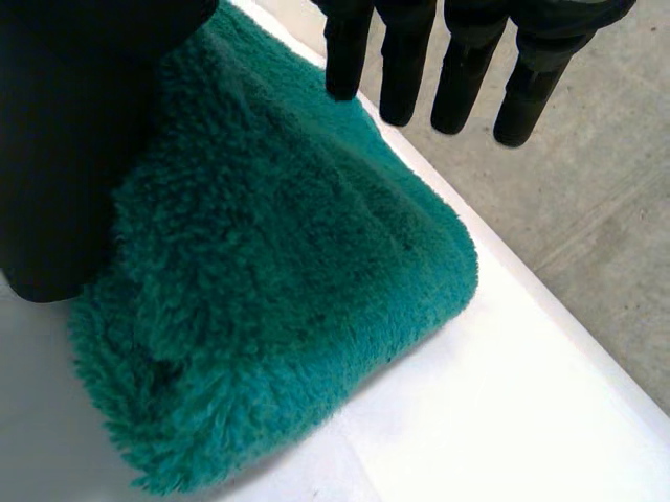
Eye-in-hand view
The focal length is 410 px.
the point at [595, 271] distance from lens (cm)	54.9
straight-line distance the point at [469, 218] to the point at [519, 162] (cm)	11.6
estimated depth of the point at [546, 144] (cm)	59.4
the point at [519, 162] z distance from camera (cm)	61.5
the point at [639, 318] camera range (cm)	51.6
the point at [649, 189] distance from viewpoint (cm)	51.8
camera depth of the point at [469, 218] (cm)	60.6
